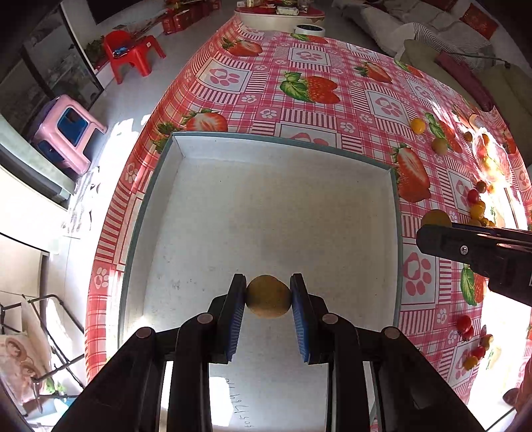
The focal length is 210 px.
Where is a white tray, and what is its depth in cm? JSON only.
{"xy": [266, 213], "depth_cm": 17.4}
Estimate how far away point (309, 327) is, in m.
0.078
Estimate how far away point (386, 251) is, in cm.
16.2
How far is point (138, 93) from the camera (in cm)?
102.0
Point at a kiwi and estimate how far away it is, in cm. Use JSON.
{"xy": [268, 296], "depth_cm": 10.6}
